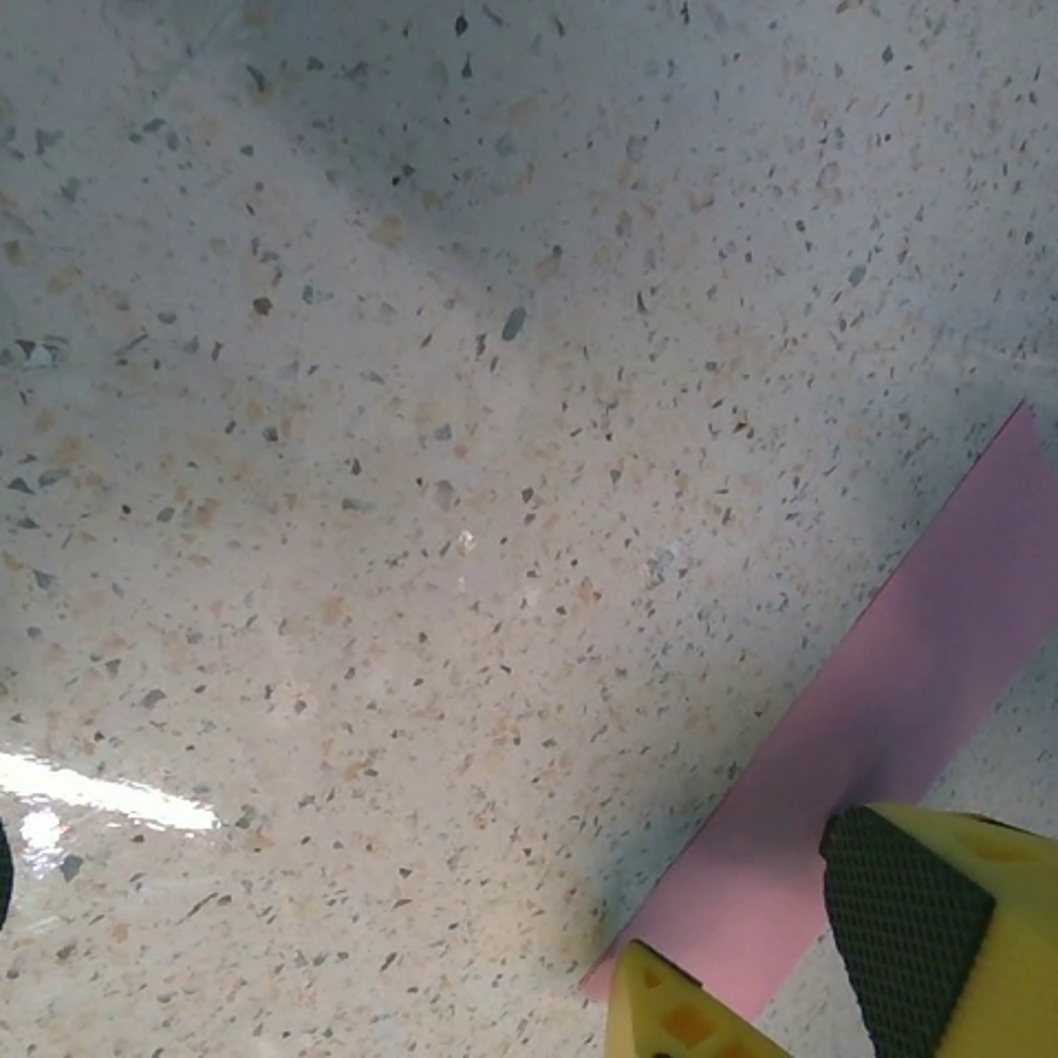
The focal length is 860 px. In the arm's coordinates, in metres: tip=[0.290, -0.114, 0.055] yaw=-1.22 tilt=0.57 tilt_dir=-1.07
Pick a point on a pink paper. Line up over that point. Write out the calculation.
Pink paper: pixel (968, 605)
Spot straight below the gripper: (254, 657)
Offset right in the picture ≈ 0.215 m
Offset up in the picture ≈ -0.048 m, after correcting for the viewing angle (in raw pixels, the point is above the landing spot)
Picture right, in the arm's axes = (cos(yaw), sin(yaw)) = (cos(-1.22), sin(-1.22)) = (0.344, -0.939)
Picture up, in the arm's axes = (-sin(yaw), cos(yaw)) = (0.939, 0.344)
Move = offset right · picture right + offset up · picture up = 0.215 · (0.344, -0.939) + (-0.048) · (0.939, 0.344) = (0.029, -0.218) m
Goal = tip + move = (0.290, -0.114) + (0.029, -0.218) = (0.319, -0.332) m
Distance to move = √(0.029² + (-0.218)²) = 0.220 m
Lined up before the move (within 0.02 m)? 0.220 ≥ 0.02, so no
